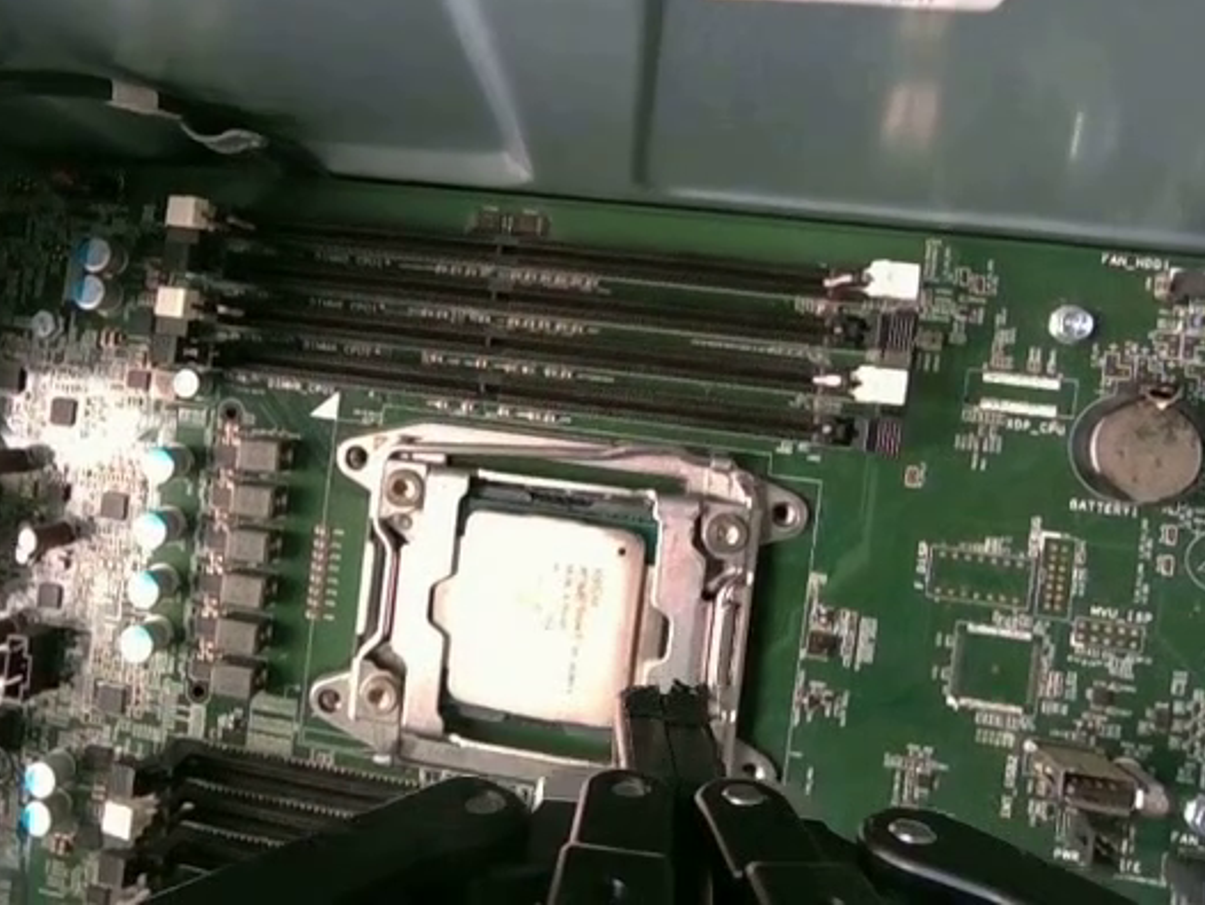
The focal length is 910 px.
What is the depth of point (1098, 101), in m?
0.114
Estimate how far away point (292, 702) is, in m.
0.208
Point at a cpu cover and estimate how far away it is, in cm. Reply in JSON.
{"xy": [699, 599], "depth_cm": 18.7}
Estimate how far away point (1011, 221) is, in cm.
17.9
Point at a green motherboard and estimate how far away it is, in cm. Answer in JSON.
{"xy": [958, 608], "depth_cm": 18.6}
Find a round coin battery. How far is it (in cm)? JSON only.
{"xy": [1135, 445], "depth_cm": 17.5}
